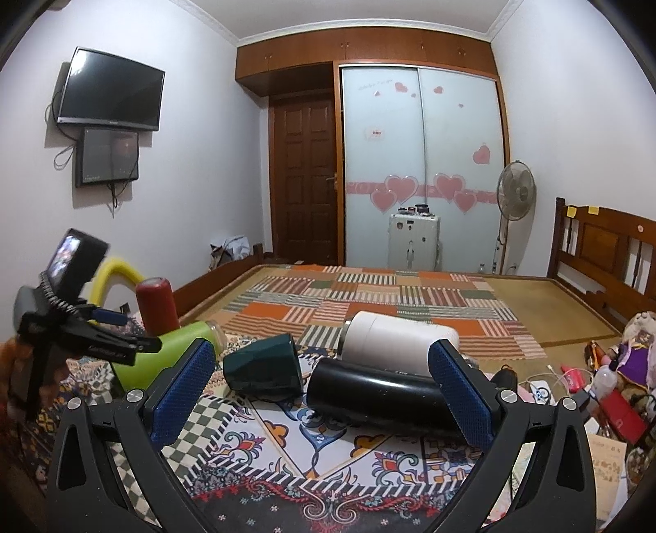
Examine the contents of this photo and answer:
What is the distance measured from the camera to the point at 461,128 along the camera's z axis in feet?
5.42

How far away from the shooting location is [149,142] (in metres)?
1.14

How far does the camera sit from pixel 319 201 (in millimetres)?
2711

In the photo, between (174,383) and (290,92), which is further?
(290,92)

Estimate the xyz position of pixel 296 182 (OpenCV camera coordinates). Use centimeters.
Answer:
(-27.0, -99.8, 271.6)

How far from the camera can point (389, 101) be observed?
1746 mm

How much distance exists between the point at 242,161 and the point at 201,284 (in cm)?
181.0

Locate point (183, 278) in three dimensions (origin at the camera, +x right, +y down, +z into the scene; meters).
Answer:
(-0.982, 0.049, 1.629)

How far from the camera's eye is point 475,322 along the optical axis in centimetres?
75.1

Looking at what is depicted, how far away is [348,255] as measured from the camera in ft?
7.32

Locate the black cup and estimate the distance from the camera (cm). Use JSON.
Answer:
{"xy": [377, 393], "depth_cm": 20.5}

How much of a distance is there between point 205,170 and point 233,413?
198.4cm

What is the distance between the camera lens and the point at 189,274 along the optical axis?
1.69 meters

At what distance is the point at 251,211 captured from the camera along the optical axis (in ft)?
8.61

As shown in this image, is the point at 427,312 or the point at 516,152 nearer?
the point at 427,312

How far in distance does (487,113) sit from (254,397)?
2.50m

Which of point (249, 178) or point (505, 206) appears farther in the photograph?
point (249, 178)

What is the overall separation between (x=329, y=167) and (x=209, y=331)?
256.3 cm
